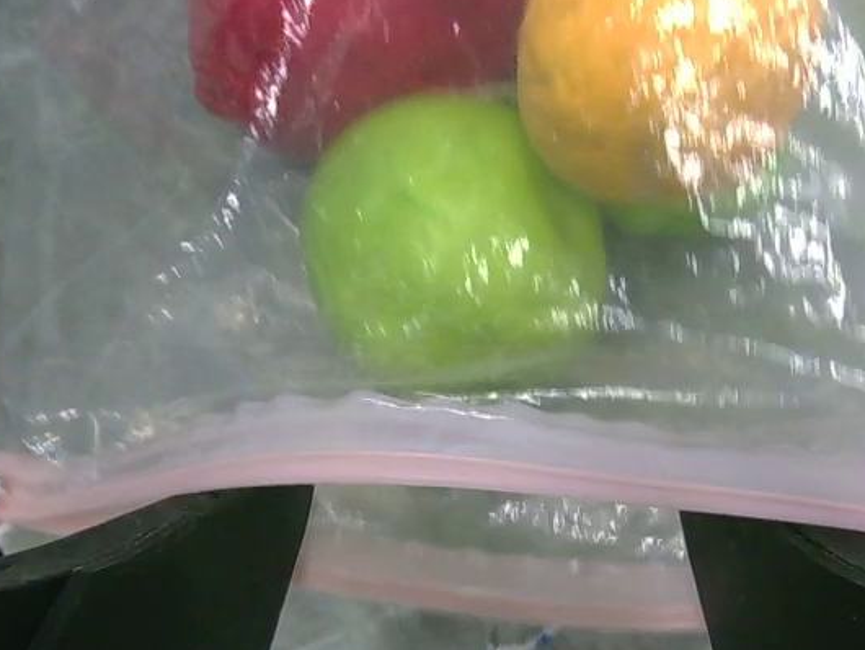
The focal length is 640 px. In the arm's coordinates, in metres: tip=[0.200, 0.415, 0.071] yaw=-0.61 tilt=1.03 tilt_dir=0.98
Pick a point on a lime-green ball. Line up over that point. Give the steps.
Lime-green ball: at (456, 258)
Where the gripper would land: (503, 464)
Offset right in the picture: about -0.008 m
Offset up in the picture: about 0.046 m
Picture right, in the arm's axes = (cos(yaw), sin(yaw)) = (cos(-0.61), sin(-0.61)) = (0.820, -0.573)
Picture up, in the arm's axes = (-sin(yaw), cos(yaw)) = (0.573, 0.820)
Move = offset right * picture right + offset up * picture up = -0.008 * (0.820, -0.573) + 0.046 * (0.573, 0.820) = (0.020, 0.042) m
Goal = tip + move = (0.200, 0.415) + (0.020, 0.042) = (0.220, 0.457) m
Distance to move = sqrt(0.020^2 + 0.042^2) = 0.047 m
Lined up already (within 0.02 m)? 0.047 >= 0.02, so no
